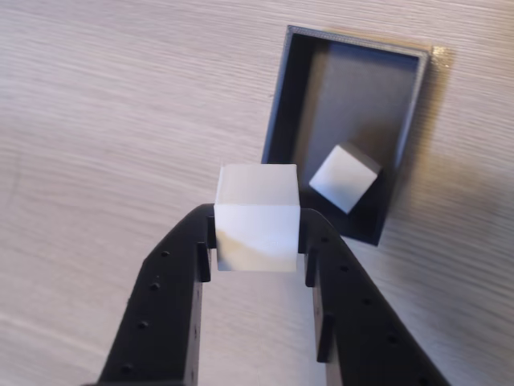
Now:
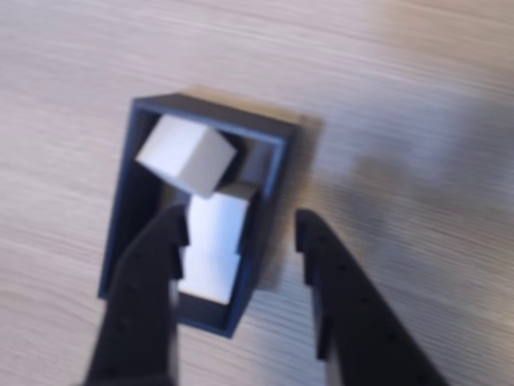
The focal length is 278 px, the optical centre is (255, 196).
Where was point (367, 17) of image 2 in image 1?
out of view
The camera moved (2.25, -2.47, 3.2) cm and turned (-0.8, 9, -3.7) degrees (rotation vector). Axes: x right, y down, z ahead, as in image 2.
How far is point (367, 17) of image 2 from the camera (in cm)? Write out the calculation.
Match in image 1: out of view, so can't triangulate
Estimated depth ≈ 13.6 cm
